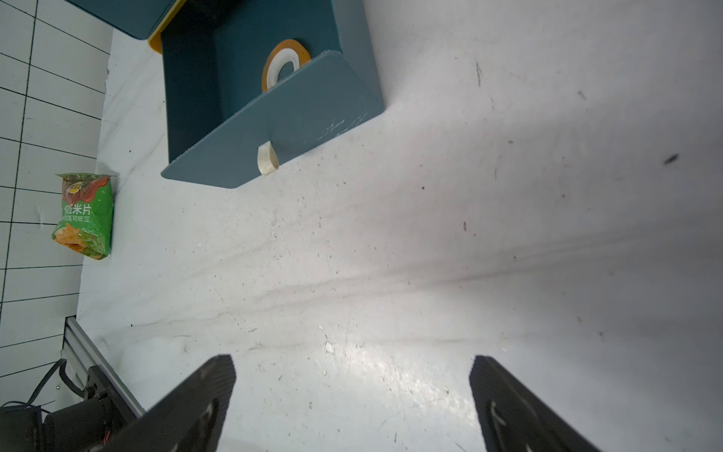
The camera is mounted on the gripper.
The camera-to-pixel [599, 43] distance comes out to 12.4 cm.
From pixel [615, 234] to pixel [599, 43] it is 8.7 cm.
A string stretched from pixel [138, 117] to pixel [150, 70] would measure 7.4 cm.
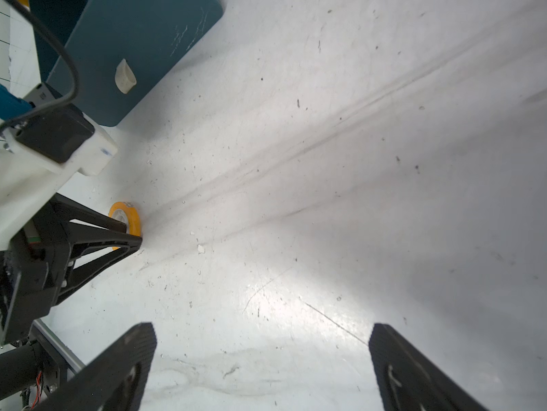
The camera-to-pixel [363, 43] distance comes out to 12.7 cm.
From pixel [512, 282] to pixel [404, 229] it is 4.2 cm.
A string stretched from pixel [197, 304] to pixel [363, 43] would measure 20.7 cm.
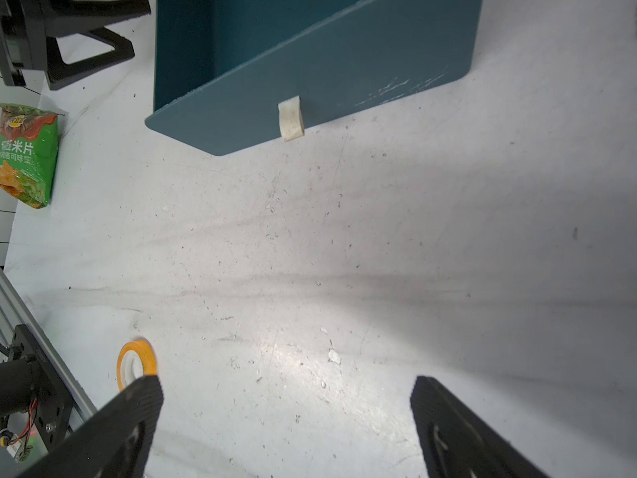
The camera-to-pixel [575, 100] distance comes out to 13.6 cm.
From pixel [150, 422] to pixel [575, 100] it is 21.4 cm.
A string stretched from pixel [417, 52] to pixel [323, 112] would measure 6.1 cm.
